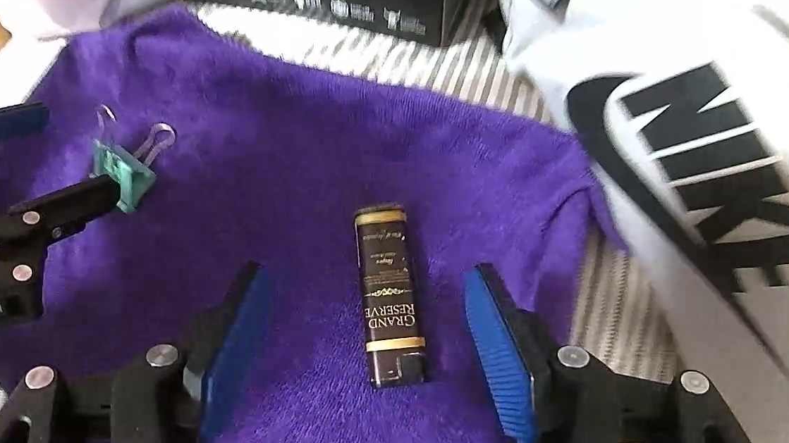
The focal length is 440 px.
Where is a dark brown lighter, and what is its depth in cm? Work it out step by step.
Position in the image: (390, 306)
Opposite edges: (362, 299), (415, 292)
Size in pixels = √((415 − 362)² + (299 − 292)²) = 53 px
Actual size ≈ 2.2 cm
Depth = focal length × actual size ÷ size in pixels = 440 × 2.2 ÷ 53 = 18.3 cm
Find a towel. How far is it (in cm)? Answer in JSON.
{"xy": [316, 133], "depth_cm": 21.7}
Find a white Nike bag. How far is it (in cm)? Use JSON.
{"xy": [711, 77], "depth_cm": 10.5}
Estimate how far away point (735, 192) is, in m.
0.100
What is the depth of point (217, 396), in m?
0.068
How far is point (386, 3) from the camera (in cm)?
24.1
